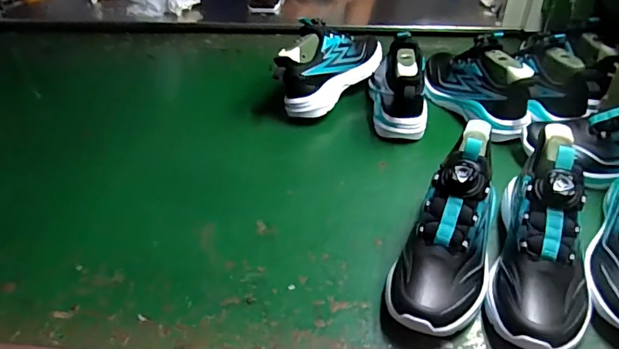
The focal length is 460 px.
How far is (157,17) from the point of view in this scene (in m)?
1.043

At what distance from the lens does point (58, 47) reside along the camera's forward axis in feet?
3.473

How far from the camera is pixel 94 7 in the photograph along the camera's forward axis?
3.689 ft

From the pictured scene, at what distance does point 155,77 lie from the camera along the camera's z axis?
1062mm

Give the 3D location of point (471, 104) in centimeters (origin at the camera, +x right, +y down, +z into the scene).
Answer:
(25.3, -10.9, 71.6)

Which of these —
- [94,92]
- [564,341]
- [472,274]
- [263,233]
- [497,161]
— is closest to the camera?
[564,341]

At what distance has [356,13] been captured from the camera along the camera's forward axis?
1.309 metres

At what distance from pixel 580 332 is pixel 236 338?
338 mm

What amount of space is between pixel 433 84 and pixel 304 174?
0.982 feet

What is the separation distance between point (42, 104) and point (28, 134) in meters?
0.116

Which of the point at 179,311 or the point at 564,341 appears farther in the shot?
the point at 179,311

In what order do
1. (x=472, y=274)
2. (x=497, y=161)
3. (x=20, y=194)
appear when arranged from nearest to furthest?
1. (x=472, y=274)
2. (x=497, y=161)
3. (x=20, y=194)

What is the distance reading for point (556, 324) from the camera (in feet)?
1.415

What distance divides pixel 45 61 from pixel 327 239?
2.947ft

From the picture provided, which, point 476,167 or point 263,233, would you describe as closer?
point 476,167

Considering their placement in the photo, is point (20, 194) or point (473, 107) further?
point (20, 194)

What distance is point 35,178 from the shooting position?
1.278 metres

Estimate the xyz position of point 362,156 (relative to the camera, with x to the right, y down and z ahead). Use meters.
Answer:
(0.081, -0.027, 0.702)

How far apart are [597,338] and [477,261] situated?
0.439 ft

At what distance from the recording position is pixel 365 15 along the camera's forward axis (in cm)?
129.8

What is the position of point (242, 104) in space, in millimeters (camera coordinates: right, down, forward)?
(-118, -122, 801)

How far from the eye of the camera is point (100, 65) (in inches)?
42.39

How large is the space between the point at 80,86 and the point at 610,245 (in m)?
1.135
